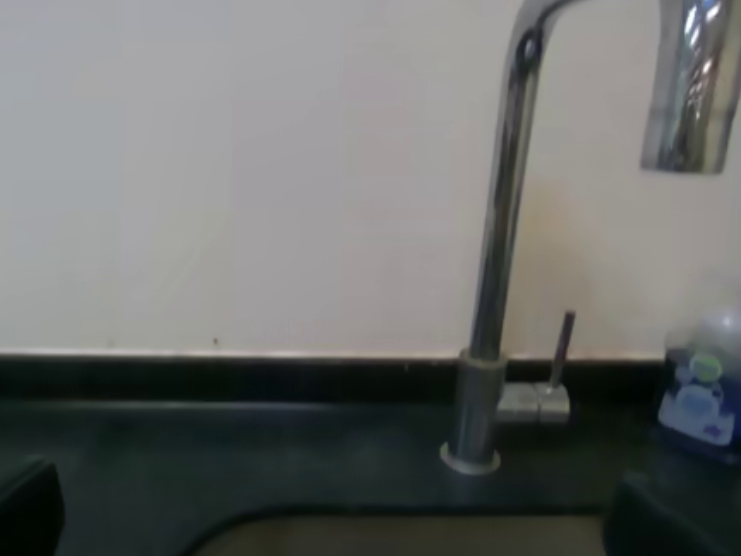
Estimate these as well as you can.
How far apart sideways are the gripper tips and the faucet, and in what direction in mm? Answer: 115 millimeters to the right
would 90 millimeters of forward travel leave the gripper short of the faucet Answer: yep
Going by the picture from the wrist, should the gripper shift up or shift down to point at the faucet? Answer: up
